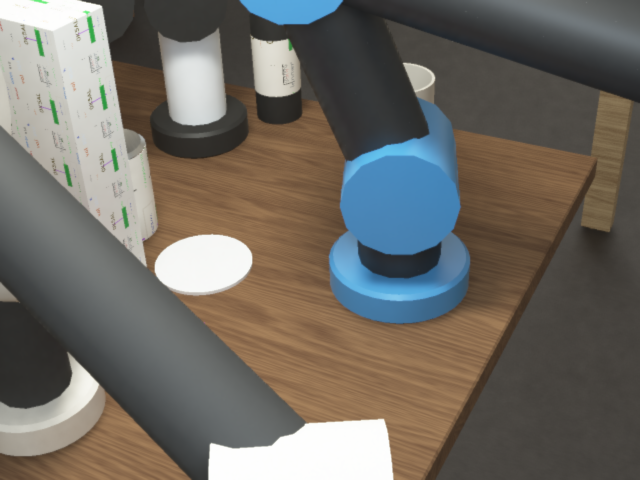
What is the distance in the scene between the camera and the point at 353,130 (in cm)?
82.2

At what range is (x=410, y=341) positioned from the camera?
88.5 cm

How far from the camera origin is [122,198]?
0.899 meters

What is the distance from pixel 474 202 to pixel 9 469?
56.8 cm

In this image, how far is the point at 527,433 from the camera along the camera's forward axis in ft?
5.591

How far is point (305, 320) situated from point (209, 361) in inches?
16.16

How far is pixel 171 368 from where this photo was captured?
0.501m

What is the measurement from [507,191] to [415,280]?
24.4cm

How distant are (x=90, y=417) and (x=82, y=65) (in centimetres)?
29.5

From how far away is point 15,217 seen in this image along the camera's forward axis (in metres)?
0.532

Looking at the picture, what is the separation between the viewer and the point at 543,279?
2070 mm

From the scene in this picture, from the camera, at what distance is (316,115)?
1.261m

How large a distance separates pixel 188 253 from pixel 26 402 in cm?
27.6

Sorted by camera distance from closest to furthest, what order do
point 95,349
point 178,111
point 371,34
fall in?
point 95,349, point 371,34, point 178,111

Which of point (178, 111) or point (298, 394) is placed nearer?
point (298, 394)

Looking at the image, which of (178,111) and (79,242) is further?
(178,111)

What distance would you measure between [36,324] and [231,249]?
0.299 m

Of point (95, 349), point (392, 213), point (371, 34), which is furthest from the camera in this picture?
point (392, 213)

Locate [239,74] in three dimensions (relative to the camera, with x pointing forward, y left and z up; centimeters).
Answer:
(298.0, 25.1, 51.5)

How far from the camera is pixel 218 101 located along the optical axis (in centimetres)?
117.5

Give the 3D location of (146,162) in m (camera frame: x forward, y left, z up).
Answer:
(0.997, 0.181, 0.081)

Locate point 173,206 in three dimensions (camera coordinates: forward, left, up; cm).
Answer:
(109.0, 16.7, 3.8)
